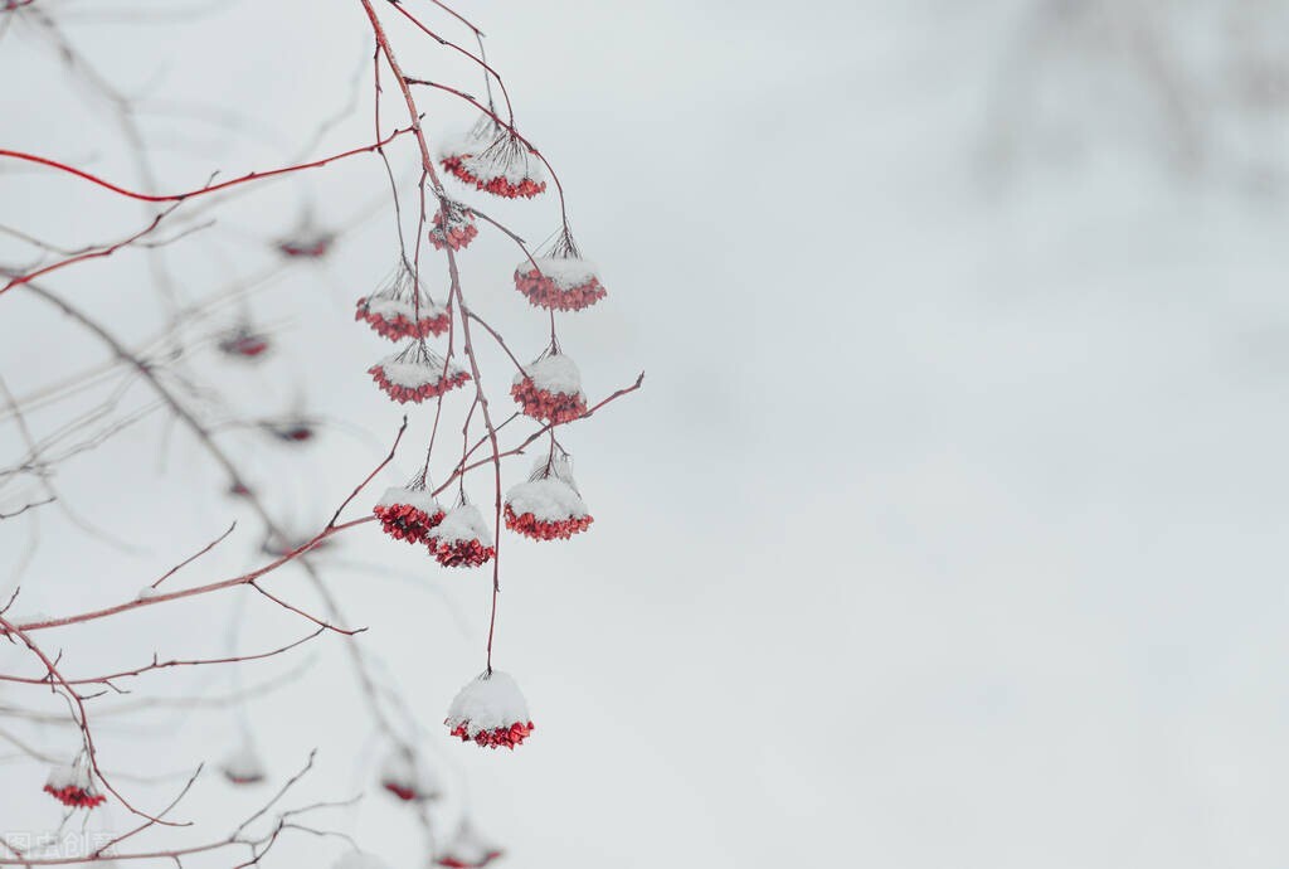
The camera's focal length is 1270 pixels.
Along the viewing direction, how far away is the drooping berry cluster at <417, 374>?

80.2 cm

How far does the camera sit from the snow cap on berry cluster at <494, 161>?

78.2 cm

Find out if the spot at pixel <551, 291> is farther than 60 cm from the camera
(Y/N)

Y

